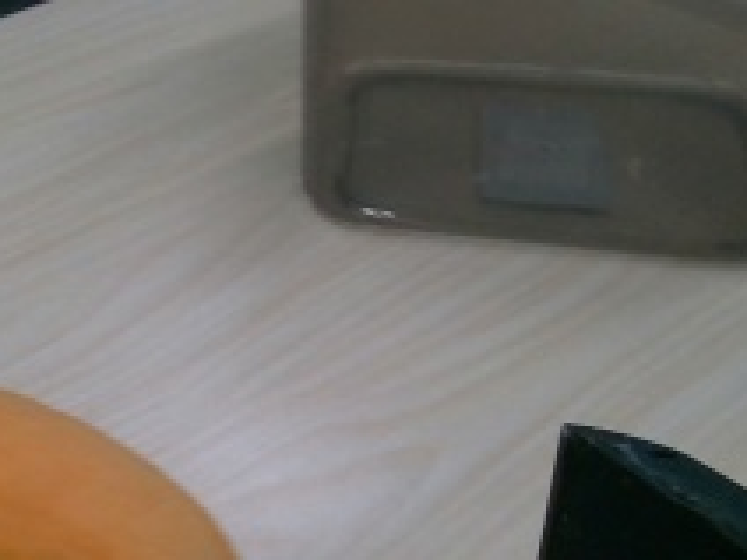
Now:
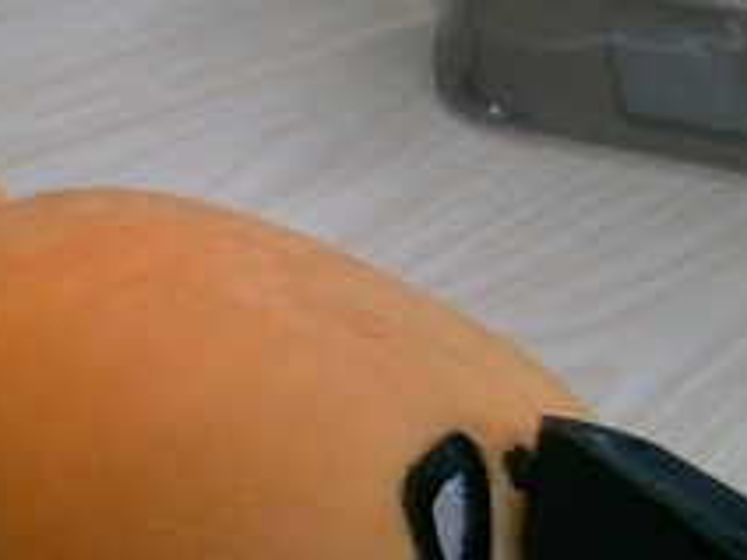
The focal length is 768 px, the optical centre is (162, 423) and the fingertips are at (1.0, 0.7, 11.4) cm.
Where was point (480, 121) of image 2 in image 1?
[345, 220]
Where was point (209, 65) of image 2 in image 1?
[107, 191]
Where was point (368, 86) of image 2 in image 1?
[249, 194]
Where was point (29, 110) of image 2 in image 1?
out of view
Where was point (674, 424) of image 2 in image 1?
[488, 497]
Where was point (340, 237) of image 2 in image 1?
[201, 342]
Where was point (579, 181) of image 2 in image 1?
[432, 269]
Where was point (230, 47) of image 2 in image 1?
[129, 172]
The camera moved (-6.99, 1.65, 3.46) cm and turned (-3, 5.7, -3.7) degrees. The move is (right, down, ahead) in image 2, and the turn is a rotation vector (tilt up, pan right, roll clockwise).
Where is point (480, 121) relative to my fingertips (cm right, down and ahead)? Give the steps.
In image 1: (345, 220)
Lens distortion: small
Corrected for the turn = (345, 220) rotated by (3, -5.7, 3.7) degrees = (282, 191)
Shift in x = 282 - 480 = -198 px
Pixels from centre = 282 - 162 = 120 px
Depth = (focal length * move right - pixels from centre * move ahead) / shift = (768 * (-6.99) - 120 * 3.46) / (-198) = (-5368.32 - 415.2) / (-198) = -5783.52 / (-198) = 29.2 cm
Right of the camera ~ 12.2 cm
Down from the camera ~ -11.6 cm
From the fingertips = (right, down, depth) - fingertips = (12.2, -11.6, 29.2) - (1.0, 0.7, 11.4) = (11.2, -12.3, 17.8) cm
Between the fingers? no
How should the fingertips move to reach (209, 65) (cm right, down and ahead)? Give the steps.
In image 1: (107, 191)
Lens distortion: small
Corrected for the turn = (107, 191) rotated by (3, -5.7, 3.7) degrees = (45, 138)
Shift in x = 45 - 209 = -164 px
Pixels from centre = 45 - 162 = -117 px
Depth = (focal length * move right - pixels from centre * move ahead) / shift = (768 * (-6.99) - (-117) * 3.46) / (-164) = (-5368.32 - (-404.82)) / (-164) = -4963.5 / (-164) = 30.3 cm
Right of the camera = (x - centre x) * depth / focal length = (209 - 162) * 30.3 / 768 = 1.9 cm
Down from the camera = (y - centre y) * depth / focal length = (65 - 423) * 30.3 / 768 = -14.1 cm
From the fingertips = (right, down, depth) - fingertips = (1.9, -14.1, 30.3) - (1.0, 0.7, 11.4) = (0.9, -14.8, 18.9) cm
Between the fingers? no
